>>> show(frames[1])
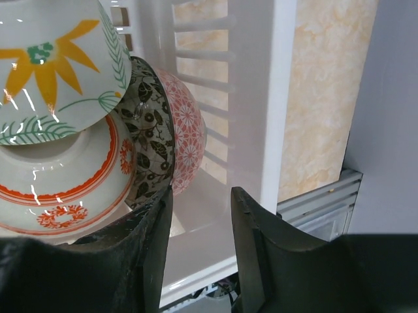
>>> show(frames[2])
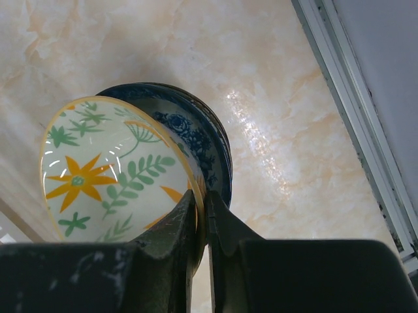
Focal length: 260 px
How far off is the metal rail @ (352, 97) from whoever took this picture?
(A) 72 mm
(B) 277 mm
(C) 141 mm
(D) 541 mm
(B) 277 mm

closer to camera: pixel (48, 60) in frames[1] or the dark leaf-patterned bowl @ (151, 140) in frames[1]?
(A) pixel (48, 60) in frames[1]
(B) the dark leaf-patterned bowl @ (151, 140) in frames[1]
(A) pixel (48, 60) in frames[1]

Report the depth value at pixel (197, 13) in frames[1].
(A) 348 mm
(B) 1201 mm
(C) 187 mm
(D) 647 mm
(C) 187 mm

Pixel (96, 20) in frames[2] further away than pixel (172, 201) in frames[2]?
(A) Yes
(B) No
(A) Yes

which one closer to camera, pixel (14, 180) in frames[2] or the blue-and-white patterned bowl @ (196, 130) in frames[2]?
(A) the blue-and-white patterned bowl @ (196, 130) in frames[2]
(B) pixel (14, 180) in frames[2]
(A) the blue-and-white patterned bowl @ (196, 130) in frames[2]

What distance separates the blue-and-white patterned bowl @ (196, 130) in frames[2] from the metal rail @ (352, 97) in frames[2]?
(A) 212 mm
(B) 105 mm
(A) 212 mm

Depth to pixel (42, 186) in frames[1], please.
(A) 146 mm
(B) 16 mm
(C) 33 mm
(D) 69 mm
(A) 146 mm

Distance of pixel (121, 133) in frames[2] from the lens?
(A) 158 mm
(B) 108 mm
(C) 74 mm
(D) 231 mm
(A) 158 mm

